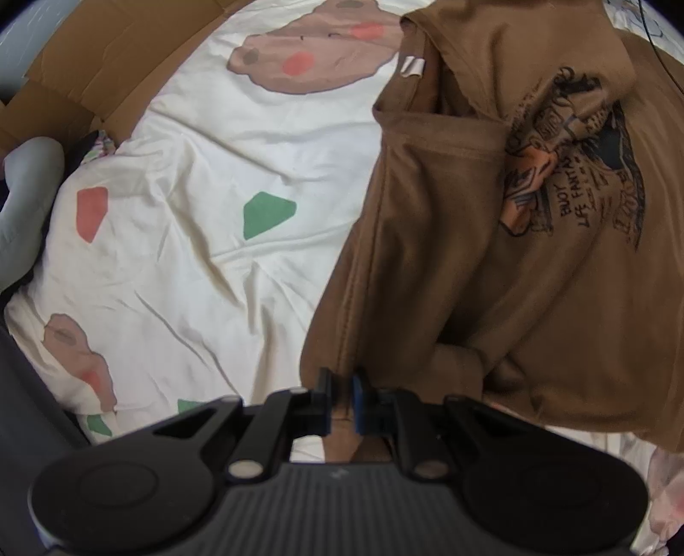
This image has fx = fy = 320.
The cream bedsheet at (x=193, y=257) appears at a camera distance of two hundred seventy-four millimetres.
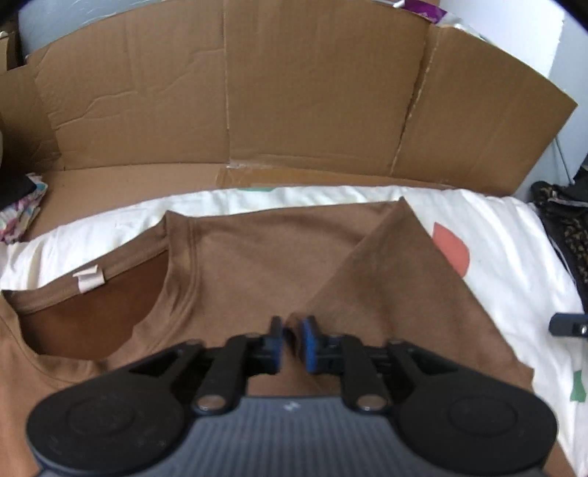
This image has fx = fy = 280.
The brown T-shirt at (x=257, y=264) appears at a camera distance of two hundred three millimetres.
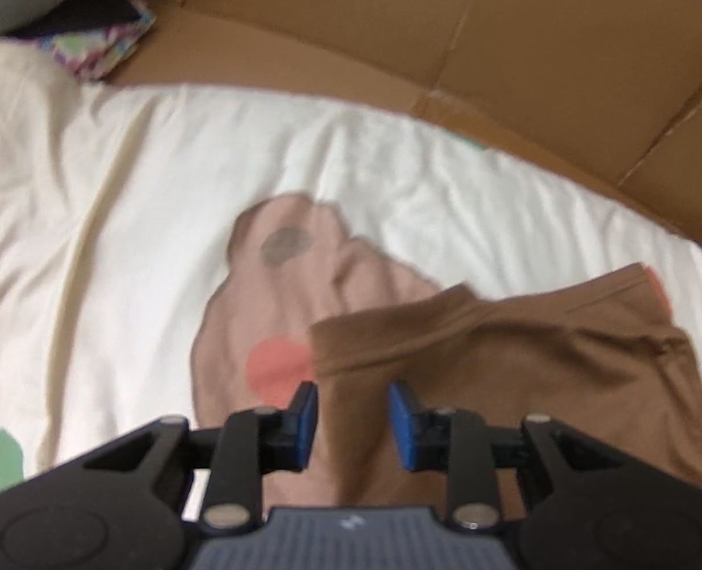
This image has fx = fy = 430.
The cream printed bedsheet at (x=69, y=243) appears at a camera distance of two hundred twenty-one millimetres.
